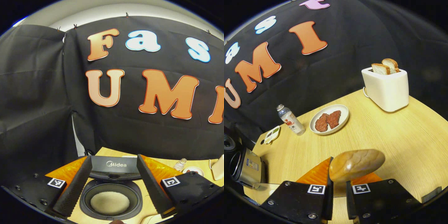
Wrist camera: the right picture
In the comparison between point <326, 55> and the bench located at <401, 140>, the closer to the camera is the bench located at <401, 140>.
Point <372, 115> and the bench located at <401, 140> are 17.4 centimetres apart.
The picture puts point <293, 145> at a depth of 44.0 centimetres.
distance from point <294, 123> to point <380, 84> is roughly 41.6 centimetres
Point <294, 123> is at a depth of 45.3 centimetres.
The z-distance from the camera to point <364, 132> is 33.7 centimetres.
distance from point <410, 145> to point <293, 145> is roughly 49.1 centimetres
